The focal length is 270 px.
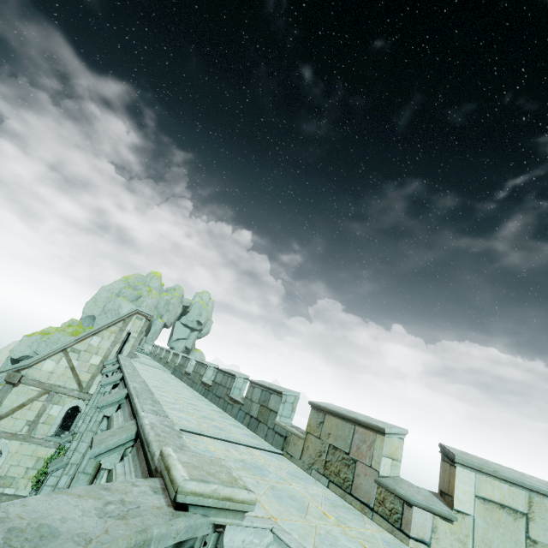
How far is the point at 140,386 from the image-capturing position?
8641 mm

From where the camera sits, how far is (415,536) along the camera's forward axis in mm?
4188

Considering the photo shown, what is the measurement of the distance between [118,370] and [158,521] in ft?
47.9

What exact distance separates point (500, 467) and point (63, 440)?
20.5 meters

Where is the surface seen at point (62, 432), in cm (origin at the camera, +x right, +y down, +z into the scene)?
(-1374, 1030, 1777)

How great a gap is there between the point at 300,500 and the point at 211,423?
3882mm

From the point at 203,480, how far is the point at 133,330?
19.0m

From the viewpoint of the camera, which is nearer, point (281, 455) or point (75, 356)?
point (281, 455)

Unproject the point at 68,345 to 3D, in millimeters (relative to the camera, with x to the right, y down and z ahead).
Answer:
(-12887, 4493, 17219)

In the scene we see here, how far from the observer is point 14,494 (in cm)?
1507

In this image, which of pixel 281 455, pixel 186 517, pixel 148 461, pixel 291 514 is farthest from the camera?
pixel 281 455

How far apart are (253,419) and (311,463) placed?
2969 millimetres

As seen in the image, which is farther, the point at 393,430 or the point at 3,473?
the point at 3,473

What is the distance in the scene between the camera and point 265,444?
737cm

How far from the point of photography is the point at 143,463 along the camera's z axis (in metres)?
4.48

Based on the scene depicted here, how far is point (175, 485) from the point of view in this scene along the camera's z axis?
2664 millimetres

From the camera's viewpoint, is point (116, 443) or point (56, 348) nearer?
point (116, 443)

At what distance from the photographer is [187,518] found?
2.56m

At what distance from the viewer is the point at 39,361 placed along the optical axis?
16531mm

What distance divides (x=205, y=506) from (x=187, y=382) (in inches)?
562

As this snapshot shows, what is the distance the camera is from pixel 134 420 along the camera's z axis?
5918mm

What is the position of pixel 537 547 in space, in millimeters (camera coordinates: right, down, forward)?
(3908, 4060, 4066)

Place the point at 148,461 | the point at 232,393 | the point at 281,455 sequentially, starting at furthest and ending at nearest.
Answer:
the point at 232,393, the point at 281,455, the point at 148,461
